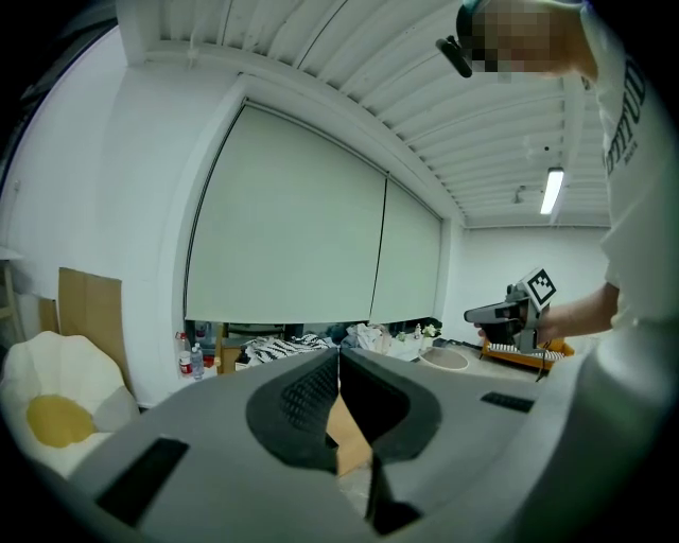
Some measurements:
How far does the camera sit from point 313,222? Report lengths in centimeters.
137.7 centimeters
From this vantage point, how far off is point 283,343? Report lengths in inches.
40.1 inches
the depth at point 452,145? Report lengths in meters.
1.455 meters
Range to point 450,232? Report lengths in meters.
2.750 meters
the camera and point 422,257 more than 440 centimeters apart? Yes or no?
no
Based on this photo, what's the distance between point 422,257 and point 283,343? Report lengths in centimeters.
237.7 centimeters
